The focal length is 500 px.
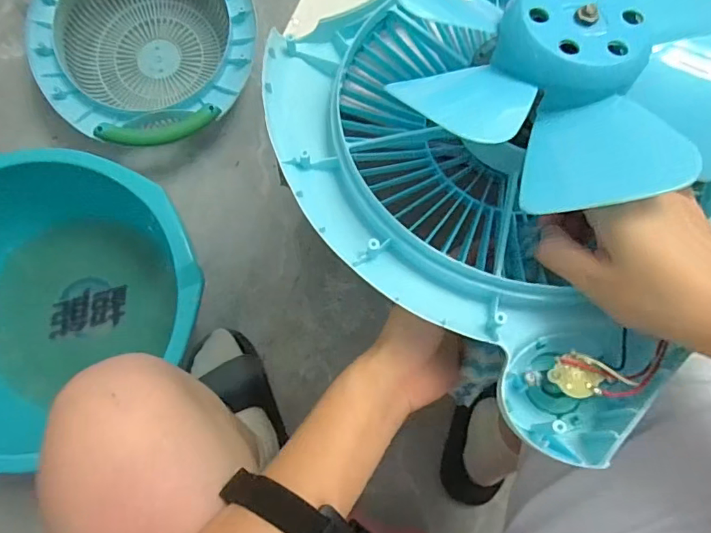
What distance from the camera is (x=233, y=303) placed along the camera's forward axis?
82.2 centimetres

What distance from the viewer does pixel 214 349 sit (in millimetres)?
761

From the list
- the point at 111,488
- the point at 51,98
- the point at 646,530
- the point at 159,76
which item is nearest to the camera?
the point at 111,488

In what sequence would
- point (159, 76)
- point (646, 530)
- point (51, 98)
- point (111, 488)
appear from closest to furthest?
point (111, 488) → point (646, 530) → point (51, 98) → point (159, 76)

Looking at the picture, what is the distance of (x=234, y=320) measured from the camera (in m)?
0.81

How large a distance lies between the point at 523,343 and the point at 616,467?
0.361ft

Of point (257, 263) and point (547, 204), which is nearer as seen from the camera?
point (547, 204)

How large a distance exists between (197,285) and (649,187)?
20.14 inches

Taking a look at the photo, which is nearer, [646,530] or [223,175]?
[646,530]

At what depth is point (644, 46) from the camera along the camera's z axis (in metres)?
0.30

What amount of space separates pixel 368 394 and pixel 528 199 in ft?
0.51

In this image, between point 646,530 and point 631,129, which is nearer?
point 631,129

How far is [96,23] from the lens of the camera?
0.85 metres

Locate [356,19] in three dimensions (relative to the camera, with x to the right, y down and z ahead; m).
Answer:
(0.000, -0.196, 0.400)

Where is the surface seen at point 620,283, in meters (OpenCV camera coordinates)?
(0.145, 0.009, 0.286)

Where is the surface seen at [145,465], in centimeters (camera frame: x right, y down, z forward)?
(-12.7, 11.9, 29.5)

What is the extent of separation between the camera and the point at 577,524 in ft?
1.17

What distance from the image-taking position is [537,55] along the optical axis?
29.2 cm

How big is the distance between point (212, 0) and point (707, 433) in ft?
2.96

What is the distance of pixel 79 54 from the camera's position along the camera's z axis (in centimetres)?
83.4

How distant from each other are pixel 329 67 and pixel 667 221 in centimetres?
26.0

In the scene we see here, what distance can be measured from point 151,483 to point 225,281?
55.6 cm

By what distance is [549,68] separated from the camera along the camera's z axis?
293mm
